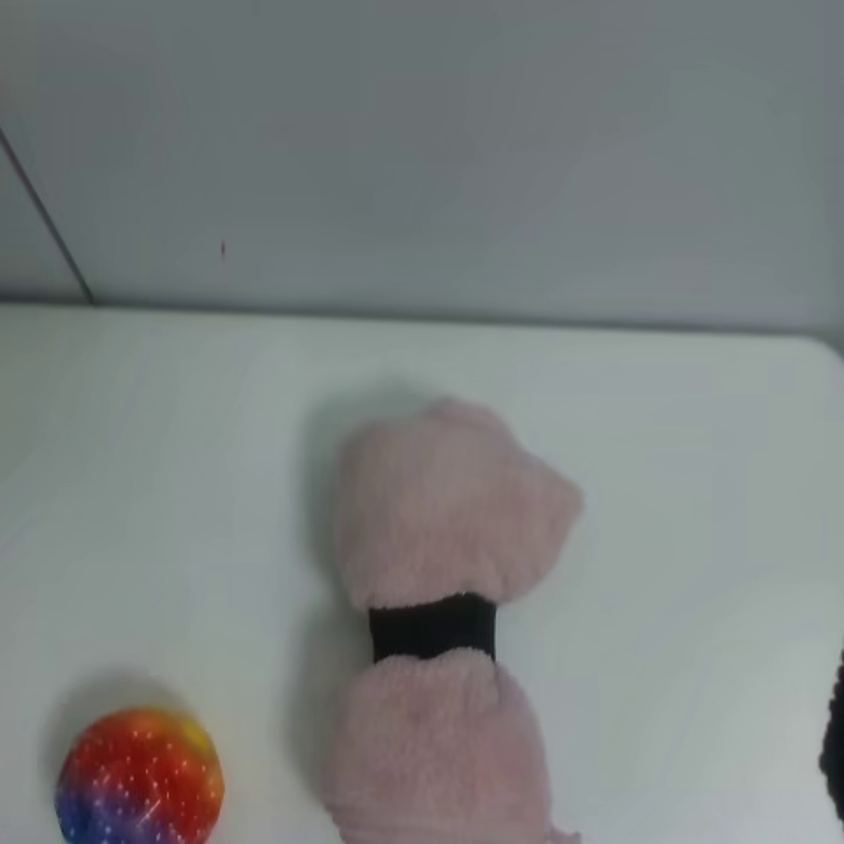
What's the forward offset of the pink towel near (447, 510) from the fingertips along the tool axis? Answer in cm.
about 26.8cm
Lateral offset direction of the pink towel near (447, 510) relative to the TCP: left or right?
right
